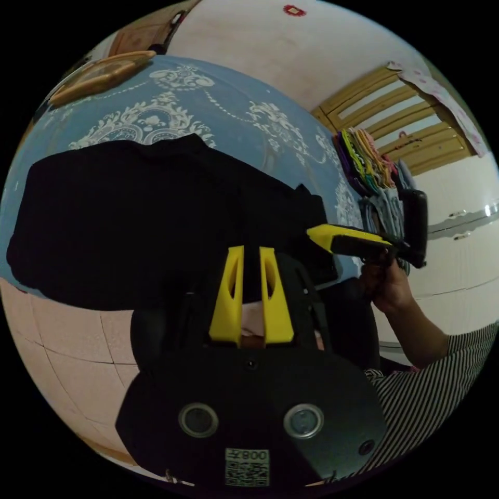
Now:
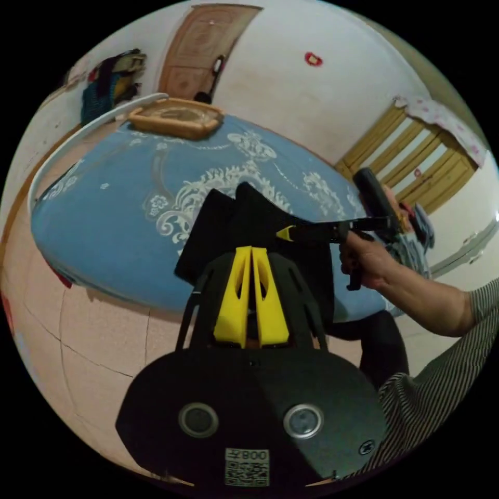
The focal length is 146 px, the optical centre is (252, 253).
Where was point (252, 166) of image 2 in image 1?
[167, 97]
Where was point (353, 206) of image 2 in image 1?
[322, 148]
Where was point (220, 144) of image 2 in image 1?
[134, 84]
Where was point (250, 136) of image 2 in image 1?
[183, 69]
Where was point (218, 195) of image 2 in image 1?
[93, 147]
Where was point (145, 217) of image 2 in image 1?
out of view
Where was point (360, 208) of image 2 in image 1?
[332, 152]
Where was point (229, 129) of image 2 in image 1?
[157, 67]
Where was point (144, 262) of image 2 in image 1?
out of view
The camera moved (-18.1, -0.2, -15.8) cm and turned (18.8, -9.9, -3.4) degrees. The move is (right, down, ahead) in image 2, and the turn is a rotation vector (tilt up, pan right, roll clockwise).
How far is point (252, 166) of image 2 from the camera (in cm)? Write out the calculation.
In image 1: (167, 97)
Lens distortion: too large to triangulate
Depth by eye ≈ 58.0 cm
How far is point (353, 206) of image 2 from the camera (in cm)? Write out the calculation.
In image 1: (322, 148)
Lens distortion: too large to triangulate
Depth by eye ≈ 91.3 cm
